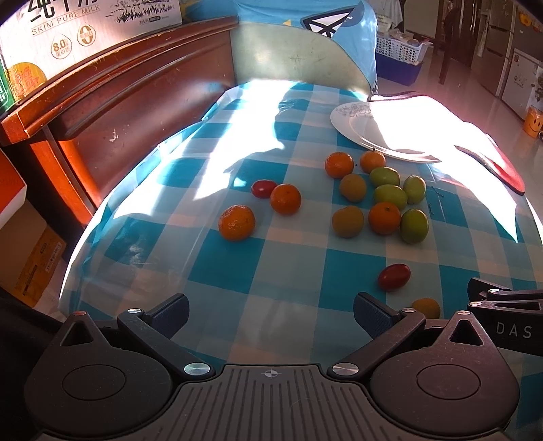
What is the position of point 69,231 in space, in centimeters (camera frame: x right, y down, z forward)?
(-31.4, -0.5, 30.0)

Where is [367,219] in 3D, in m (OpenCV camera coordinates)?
(0.094, -0.015, 0.239)

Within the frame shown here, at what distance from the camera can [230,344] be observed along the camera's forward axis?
17.2 cm

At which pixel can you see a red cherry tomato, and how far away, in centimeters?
(394, 277), 18.4 centimeters

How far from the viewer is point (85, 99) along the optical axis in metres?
0.175

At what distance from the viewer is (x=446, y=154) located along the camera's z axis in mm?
310

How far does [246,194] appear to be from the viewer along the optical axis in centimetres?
26.9

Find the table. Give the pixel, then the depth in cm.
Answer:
[258,271], 21.1 cm

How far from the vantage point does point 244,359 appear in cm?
16.5

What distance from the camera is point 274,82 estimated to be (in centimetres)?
49.4

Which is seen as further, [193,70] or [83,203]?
[193,70]

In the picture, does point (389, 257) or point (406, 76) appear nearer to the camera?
point (389, 257)

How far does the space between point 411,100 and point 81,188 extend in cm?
56.2

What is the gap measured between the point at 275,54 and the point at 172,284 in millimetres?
512

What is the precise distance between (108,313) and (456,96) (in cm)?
244.0

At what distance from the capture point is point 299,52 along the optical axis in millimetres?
436

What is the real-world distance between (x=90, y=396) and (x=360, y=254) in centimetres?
21.5

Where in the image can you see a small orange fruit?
(426, 308)

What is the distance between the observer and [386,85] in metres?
1.407

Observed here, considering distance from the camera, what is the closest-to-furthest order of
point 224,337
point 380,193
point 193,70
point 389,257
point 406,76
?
1. point 224,337
2. point 389,257
3. point 380,193
4. point 193,70
5. point 406,76
